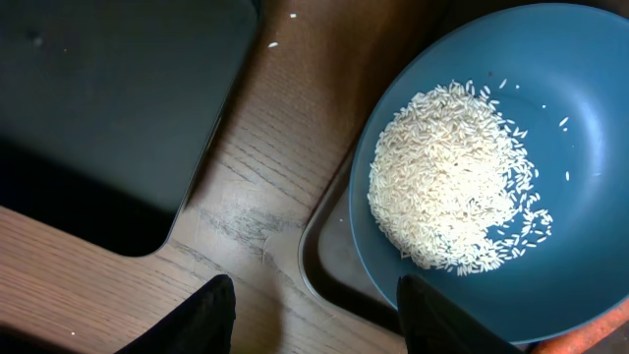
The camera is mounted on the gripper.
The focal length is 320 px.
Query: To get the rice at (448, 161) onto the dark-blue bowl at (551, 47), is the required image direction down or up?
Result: up
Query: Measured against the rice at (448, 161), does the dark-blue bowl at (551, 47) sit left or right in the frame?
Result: right
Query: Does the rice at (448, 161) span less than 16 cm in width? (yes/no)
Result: yes
